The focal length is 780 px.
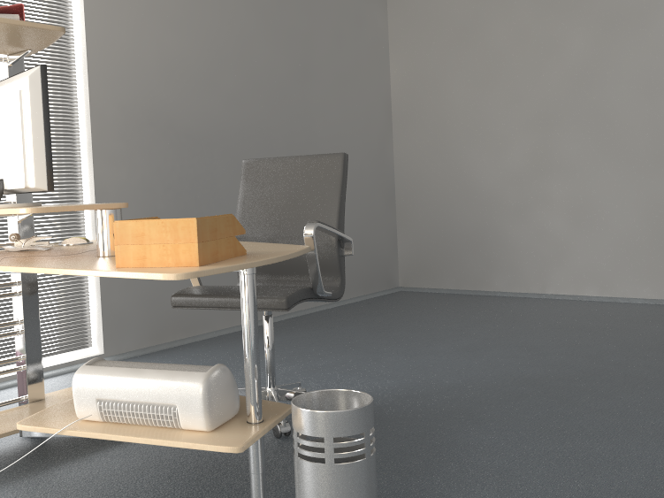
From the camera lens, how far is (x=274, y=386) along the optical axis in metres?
3.11

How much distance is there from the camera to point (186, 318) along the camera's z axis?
4765 millimetres

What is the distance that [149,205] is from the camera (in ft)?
14.8

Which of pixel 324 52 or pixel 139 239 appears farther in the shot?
pixel 324 52

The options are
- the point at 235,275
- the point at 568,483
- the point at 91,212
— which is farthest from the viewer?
the point at 235,275

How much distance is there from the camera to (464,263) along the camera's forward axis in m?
6.38

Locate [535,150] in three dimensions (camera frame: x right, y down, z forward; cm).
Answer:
(152, -74, 595)

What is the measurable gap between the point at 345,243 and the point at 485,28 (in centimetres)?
354

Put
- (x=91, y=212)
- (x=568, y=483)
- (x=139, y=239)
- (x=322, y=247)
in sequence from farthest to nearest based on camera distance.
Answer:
(x=91, y=212) > (x=322, y=247) > (x=568, y=483) > (x=139, y=239)

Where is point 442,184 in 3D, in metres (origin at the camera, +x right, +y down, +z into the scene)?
(0.90, -0.53, 6.43)

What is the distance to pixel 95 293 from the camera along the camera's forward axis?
168 inches

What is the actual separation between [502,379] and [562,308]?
2.07 meters

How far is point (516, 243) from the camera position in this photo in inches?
241

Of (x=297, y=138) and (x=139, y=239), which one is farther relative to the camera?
(x=297, y=138)

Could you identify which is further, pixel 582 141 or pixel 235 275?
pixel 582 141

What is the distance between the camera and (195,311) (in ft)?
15.9

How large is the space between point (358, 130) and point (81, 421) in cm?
440

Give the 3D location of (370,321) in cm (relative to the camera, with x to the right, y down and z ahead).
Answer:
(26, 48, 527)

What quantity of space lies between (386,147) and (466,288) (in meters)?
1.34

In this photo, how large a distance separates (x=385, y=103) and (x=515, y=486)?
4.62 metres

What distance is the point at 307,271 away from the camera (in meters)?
3.23

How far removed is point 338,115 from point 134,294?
2359 mm

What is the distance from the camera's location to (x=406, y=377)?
373cm
